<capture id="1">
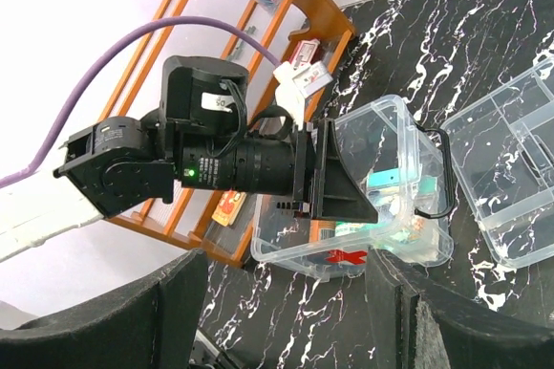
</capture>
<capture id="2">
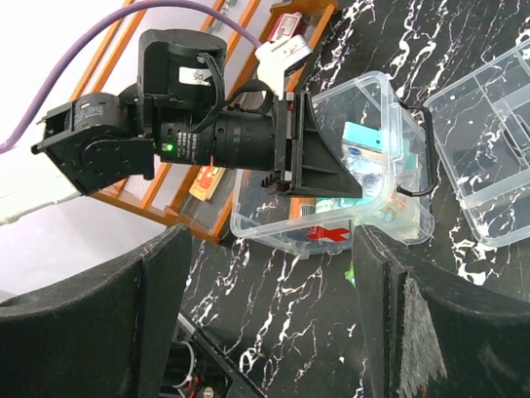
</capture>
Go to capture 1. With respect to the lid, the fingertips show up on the left side of the frame.
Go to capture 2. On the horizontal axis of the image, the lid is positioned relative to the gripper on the right.
